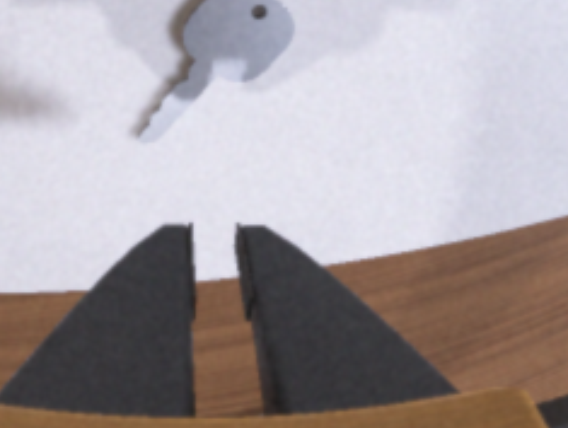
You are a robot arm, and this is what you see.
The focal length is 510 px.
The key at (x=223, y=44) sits 12 centimetres from the camera.
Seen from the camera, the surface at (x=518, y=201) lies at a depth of 20 centimetres.
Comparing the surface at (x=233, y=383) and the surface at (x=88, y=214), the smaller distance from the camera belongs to the surface at (x=88, y=214).
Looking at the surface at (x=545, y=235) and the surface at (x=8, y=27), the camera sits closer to the surface at (x=8, y=27).
